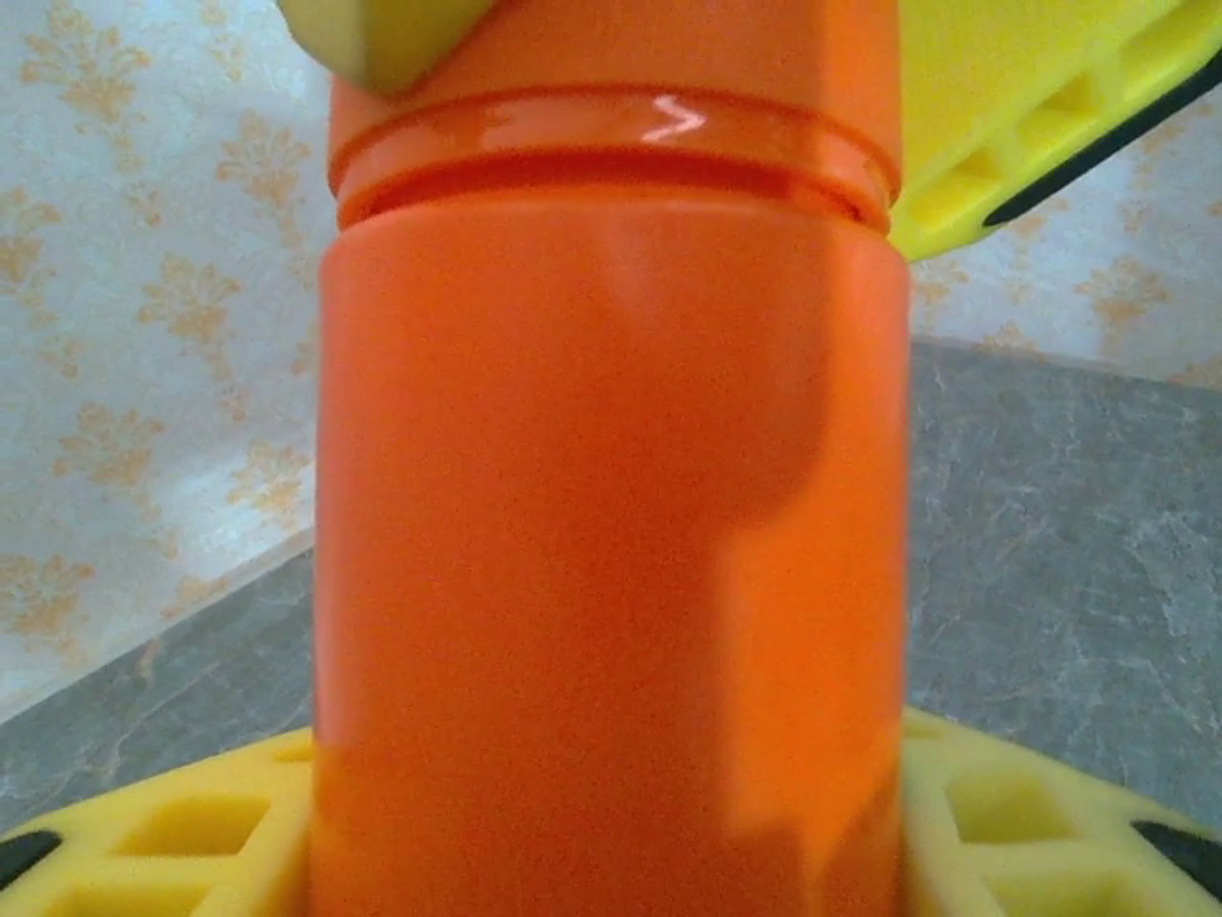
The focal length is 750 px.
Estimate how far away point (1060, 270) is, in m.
0.568
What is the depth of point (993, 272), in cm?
60.6
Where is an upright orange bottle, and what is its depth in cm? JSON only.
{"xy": [611, 516], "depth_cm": 5.0}
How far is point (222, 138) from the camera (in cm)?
43.1
